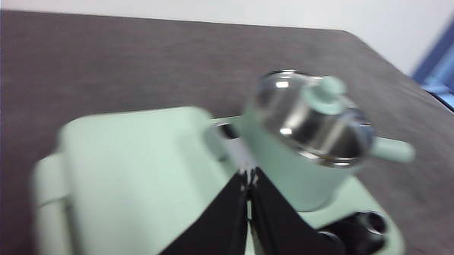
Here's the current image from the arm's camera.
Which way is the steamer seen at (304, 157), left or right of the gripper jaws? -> I'd say right.
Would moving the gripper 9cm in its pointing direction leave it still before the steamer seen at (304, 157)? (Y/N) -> Y.
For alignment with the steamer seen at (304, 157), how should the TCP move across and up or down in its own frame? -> You'd move 5.5cm to the right and 10.9cm down.
